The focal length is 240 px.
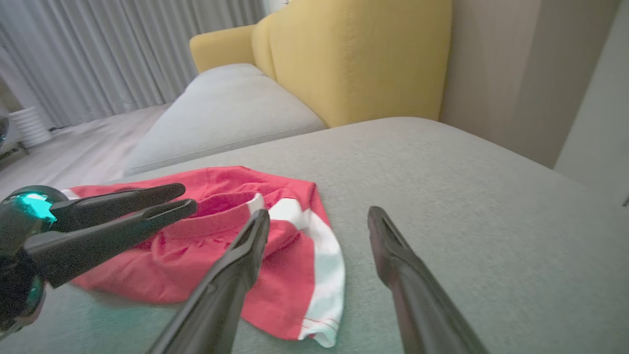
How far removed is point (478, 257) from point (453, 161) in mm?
165

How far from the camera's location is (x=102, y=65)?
9.282 feet

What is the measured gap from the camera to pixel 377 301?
184 millimetres

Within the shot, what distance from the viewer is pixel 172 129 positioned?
0.711 meters

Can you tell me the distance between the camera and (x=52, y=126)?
2934 mm

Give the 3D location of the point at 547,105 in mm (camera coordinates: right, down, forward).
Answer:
(543, -213, 543)

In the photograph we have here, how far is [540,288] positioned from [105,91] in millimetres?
4189

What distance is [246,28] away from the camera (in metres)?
2.438

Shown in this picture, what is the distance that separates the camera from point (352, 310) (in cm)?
18.2

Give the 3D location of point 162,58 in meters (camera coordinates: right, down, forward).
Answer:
(-1.908, -1.747, 2.989)

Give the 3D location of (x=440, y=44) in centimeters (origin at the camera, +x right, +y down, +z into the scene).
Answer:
(30.7, -37.5, 58.5)

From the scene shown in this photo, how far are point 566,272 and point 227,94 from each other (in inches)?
45.34

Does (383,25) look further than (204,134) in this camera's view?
No

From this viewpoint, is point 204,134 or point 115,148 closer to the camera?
point 204,134

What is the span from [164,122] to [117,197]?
794mm

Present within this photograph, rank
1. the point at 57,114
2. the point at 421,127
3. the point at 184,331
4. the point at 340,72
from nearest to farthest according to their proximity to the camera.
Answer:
the point at 184,331 → the point at 421,127 → the point at 340,72 → the point at 57,114

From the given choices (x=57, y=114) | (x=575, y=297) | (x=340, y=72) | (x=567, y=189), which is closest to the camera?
(x=575, y=297)

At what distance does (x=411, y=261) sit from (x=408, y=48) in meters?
0.645

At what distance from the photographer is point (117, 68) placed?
2.886 m

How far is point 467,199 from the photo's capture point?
0.259m

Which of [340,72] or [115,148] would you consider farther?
[115,148]

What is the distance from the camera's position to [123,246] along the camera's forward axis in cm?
13.1

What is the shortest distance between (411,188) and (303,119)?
490 millimetres
